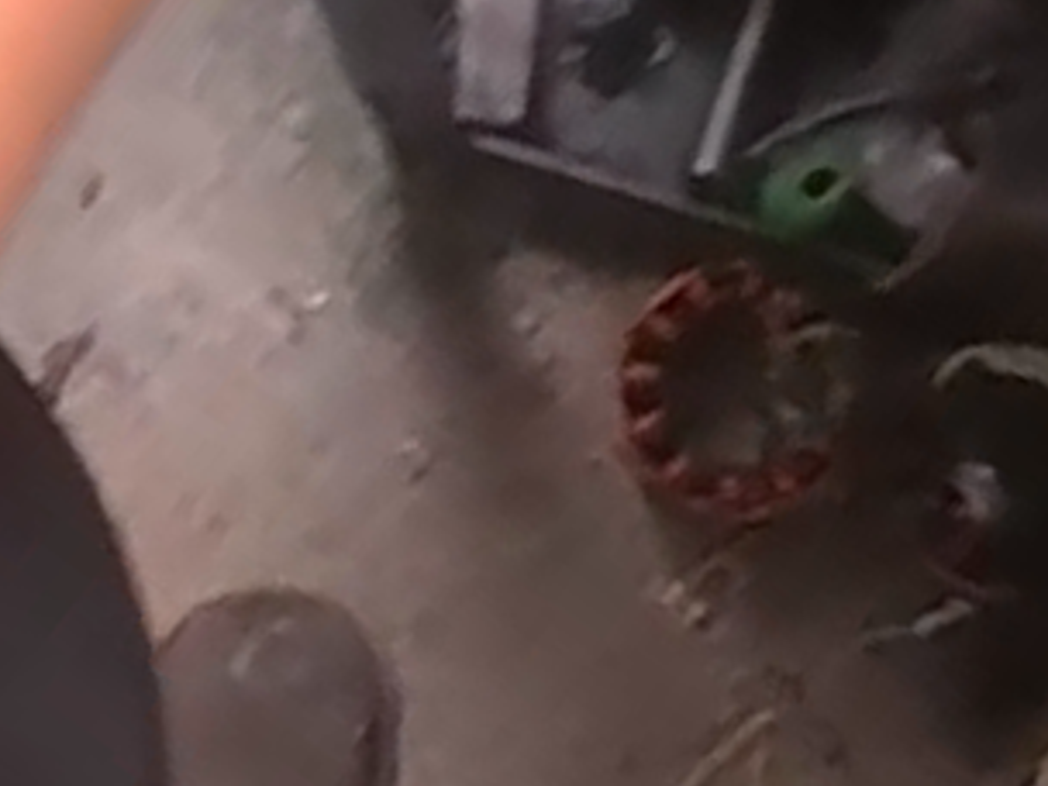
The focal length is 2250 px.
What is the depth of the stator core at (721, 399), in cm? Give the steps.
Edges: (734, 260), (734, 536)
Physical span ≈ 9.6 cm
Apparent span = 536 − 260 = 276 px
Depth = focal length × physical span / apparent span = 2250 × 9.6 / 276 = 78.3 cm
